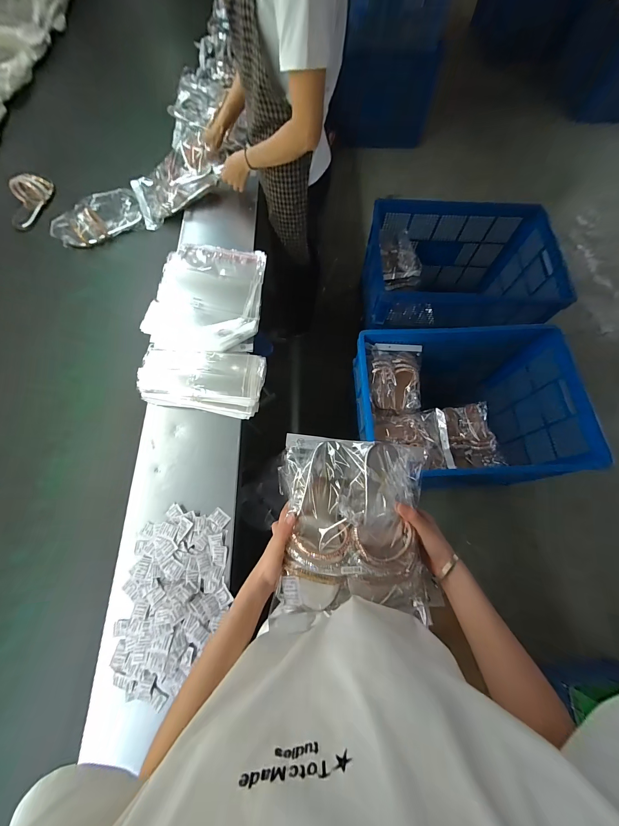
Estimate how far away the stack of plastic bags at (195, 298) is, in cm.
86.5
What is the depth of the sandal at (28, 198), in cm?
98.2
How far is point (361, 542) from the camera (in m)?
0.434
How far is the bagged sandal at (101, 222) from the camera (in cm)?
95.0
